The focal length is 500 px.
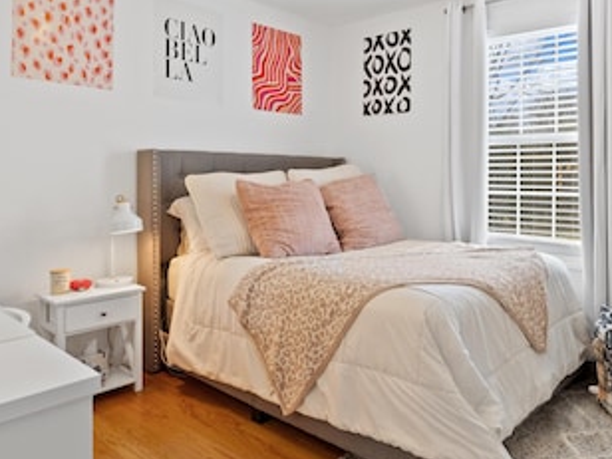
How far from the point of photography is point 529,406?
6.47 ft

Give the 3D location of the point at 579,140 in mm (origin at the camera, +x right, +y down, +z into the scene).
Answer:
(1571, -510, 2592)

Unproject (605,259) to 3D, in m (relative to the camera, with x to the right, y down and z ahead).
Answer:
(1.66, 0.17, 2.53)

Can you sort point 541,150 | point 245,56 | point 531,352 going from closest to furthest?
point 531,352 → point 541,150 → point 245,56

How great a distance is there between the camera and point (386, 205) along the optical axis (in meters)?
3.31

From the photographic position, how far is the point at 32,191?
2.83 metres

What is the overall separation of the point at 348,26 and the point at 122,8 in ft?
5.56

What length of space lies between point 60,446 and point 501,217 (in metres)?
2.80

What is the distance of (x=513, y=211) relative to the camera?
3116mm

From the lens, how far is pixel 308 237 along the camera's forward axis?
283cm

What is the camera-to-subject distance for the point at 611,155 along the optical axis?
2441mm

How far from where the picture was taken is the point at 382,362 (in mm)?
1807

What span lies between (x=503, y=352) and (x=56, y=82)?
256 cm

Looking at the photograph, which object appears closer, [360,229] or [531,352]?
[531,352]

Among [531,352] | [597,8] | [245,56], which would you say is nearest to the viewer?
[531,352]

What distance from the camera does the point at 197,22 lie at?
10.9 feet

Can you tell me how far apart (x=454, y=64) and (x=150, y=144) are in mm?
1968

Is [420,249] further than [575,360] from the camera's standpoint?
Yes

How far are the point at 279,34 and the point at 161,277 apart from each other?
6.32 ft

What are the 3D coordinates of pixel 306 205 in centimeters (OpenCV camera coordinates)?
(4, -15, 293)

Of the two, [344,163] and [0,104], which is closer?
[0,104]

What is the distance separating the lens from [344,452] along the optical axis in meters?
2.19

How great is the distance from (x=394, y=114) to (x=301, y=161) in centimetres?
79
